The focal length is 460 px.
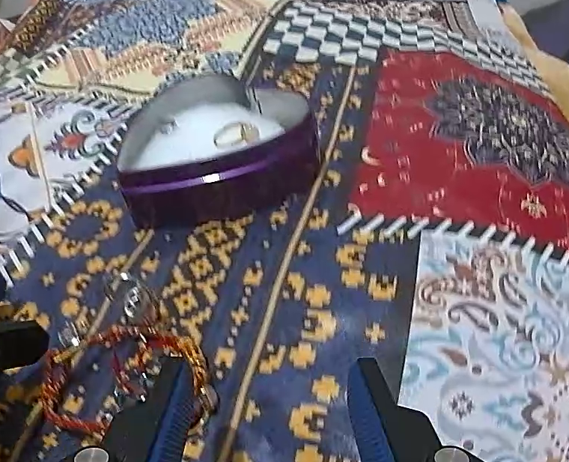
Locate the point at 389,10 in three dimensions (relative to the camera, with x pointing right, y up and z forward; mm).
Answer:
(146, 305, 576)

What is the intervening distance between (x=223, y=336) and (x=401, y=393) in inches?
2.72

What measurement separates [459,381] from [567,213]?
0.382ft

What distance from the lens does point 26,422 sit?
0.14 meters

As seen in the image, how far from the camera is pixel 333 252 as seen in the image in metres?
0.19

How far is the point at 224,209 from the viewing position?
21.2 cm

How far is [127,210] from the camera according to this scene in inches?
9.19

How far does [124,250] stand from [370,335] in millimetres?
121

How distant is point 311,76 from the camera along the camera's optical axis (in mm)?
300

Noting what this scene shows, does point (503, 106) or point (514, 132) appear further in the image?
point (503, 106)

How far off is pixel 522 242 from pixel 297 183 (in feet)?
0.35

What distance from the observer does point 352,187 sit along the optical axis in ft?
0.73

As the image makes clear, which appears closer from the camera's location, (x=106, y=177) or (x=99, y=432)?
(x=99, y=432)

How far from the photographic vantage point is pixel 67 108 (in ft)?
0.97

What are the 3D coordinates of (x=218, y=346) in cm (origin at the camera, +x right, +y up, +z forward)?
(-2.4, -4.3, 16.8)

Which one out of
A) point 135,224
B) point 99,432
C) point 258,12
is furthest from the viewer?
point 258,12

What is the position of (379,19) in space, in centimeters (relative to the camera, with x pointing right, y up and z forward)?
(8.6, 18.9, 37.9)

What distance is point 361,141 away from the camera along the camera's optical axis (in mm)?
247

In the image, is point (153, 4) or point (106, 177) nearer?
point (106, 177)

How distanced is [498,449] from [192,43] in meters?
0.34

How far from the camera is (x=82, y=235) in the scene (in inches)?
8.72

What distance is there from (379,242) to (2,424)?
170 mm

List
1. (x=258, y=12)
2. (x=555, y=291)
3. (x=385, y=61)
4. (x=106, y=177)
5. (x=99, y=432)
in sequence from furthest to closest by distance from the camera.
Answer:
1. (x=258, y=12)
2. (x=385, y=61)
3. (x=106, y=177)
4. (x=555, y=291)
5. (x=99, y=432)
